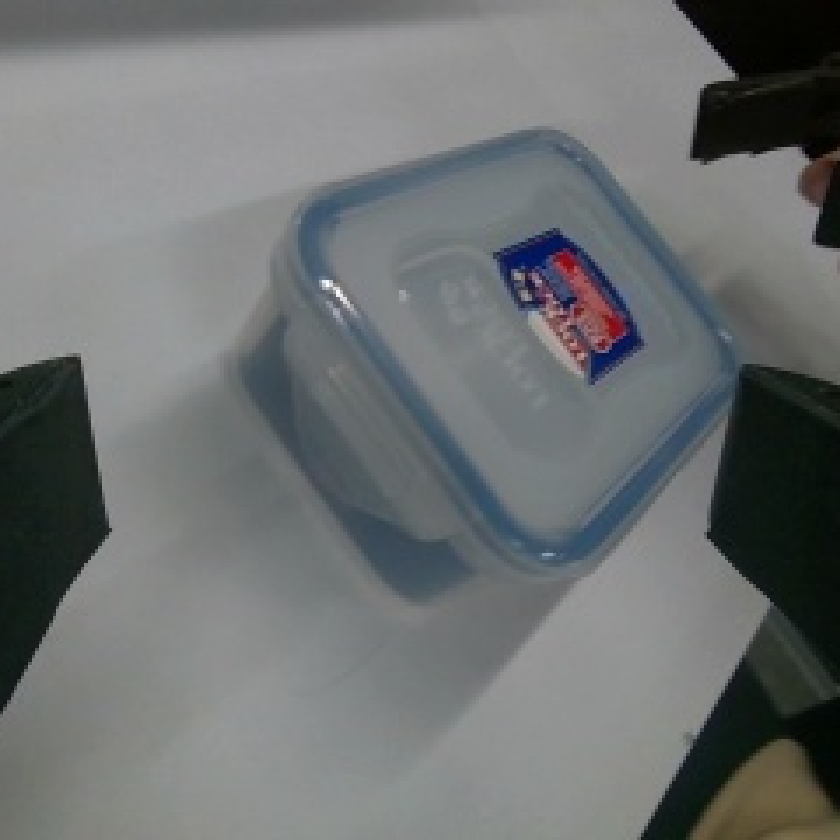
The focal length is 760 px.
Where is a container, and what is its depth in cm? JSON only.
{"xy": [498, 341], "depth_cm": 15.9}
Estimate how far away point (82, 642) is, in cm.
14.1
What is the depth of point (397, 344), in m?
0.145
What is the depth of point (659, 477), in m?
0.167
